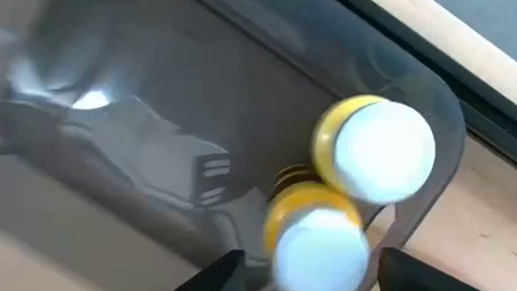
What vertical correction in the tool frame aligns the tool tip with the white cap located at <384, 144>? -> 0.034 m up
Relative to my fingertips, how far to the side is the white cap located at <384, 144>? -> 0.017 m to the right
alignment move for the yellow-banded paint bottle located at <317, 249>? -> 0.001 m to the left, 0.005 m up
